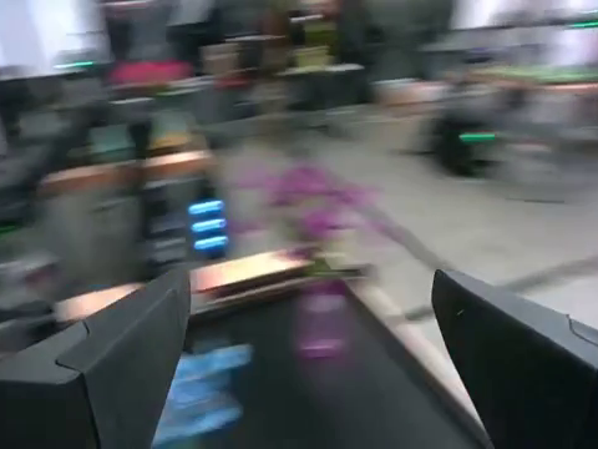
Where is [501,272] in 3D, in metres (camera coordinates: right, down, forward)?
(1.133, 0.268, 2.303)

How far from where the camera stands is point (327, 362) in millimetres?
678

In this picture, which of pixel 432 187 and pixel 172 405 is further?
pixel 432 187

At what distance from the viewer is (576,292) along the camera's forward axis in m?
2.115

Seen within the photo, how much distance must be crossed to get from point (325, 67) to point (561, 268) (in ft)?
11.072

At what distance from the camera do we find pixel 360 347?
70.6 centimetres

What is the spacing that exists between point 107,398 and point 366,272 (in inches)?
32.93

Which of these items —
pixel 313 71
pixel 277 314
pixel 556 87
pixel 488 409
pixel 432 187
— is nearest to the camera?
pixel 488 409

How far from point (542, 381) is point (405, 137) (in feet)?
16.238

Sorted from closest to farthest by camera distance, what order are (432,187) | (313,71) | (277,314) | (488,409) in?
1. (488,409)
2. (277,314)
3. (432,187)
4. (313,71)

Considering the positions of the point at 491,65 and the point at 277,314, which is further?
the point at 491,65

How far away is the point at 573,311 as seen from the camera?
198.2 centimetres

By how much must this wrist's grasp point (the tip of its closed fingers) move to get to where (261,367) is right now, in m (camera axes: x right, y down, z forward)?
(-0.070, 0.219, 0.561)

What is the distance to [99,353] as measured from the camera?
0.062m

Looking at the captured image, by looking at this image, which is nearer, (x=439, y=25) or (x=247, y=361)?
(x=247, y=361)

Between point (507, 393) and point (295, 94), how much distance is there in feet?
15.740

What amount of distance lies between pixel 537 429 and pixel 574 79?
11.516 feet

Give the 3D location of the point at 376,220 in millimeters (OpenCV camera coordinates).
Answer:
(560, -33, 2953)

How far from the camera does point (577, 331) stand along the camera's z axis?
0.234ft

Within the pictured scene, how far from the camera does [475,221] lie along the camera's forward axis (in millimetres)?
2867

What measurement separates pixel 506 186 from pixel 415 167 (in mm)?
817

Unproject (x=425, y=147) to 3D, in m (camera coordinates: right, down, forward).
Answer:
(1.353, -0.824, 4.379)

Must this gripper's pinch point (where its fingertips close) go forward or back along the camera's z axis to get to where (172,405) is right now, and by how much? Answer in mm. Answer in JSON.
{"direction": "forward", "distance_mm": 496}

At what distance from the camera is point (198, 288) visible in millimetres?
845

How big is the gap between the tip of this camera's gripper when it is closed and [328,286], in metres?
0.747

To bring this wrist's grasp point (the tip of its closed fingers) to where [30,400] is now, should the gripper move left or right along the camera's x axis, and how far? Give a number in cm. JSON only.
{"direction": "left", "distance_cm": 3.8}

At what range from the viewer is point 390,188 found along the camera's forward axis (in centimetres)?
345.1
